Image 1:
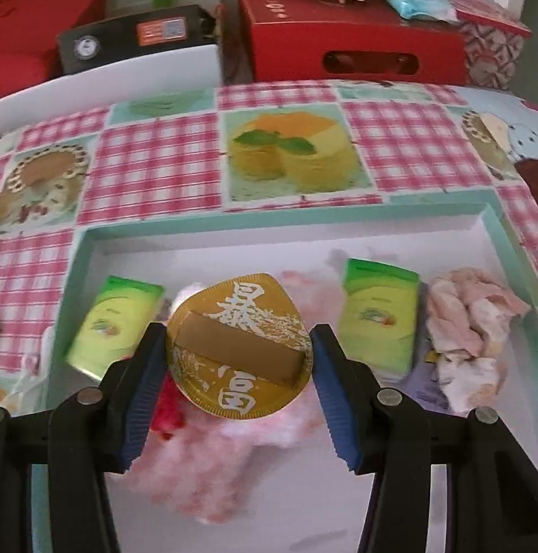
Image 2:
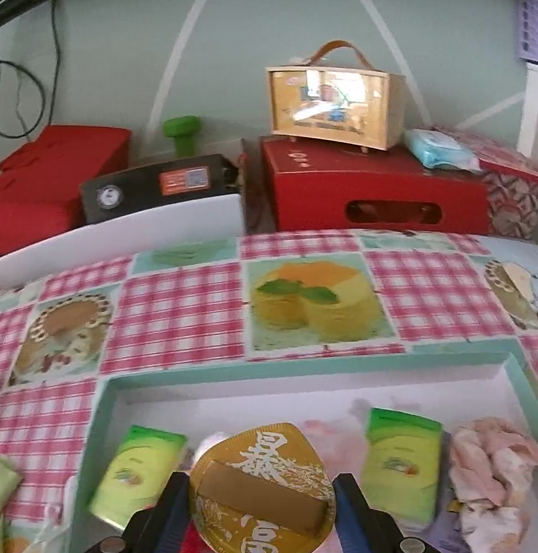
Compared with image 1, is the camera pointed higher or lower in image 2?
higher
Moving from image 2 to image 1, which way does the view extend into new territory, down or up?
down
